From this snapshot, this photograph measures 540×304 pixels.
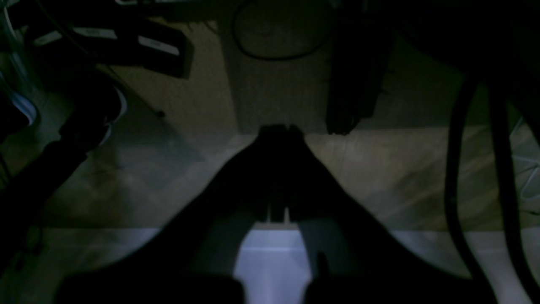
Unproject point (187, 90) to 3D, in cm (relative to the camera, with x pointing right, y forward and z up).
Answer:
(-24.1, 63.4, 17.7)

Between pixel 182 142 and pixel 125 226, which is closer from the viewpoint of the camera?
pixel 182 142

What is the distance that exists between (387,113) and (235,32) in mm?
481

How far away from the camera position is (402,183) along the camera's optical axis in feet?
2.934

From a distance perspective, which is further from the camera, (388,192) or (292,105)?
(388,192)

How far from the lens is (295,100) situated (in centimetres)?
63.5

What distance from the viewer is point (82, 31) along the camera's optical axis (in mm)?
537

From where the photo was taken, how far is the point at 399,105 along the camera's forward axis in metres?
0.663

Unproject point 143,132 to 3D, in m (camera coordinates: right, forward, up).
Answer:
(-0.431, 0.751, 0.071)

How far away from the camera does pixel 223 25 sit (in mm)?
513

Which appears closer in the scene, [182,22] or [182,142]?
[182,22]

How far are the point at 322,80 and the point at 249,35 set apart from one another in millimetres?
209

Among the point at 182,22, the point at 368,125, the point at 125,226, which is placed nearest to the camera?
the point at 182,22

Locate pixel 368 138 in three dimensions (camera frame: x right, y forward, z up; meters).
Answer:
(0.309, 0.751, 0.053)

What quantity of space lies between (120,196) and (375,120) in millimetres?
1091

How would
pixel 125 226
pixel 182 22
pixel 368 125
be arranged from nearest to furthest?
1. pixel 182 22
2. pixel 368 125
3. pixel 125 226

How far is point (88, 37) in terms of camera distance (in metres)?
0.545

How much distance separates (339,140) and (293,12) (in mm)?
417

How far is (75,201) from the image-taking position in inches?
42.35

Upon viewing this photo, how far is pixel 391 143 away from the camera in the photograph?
0.764 meters

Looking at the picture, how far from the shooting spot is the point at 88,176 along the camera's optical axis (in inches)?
36.74

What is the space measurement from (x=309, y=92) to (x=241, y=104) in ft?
0.639

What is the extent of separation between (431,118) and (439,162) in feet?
0.720
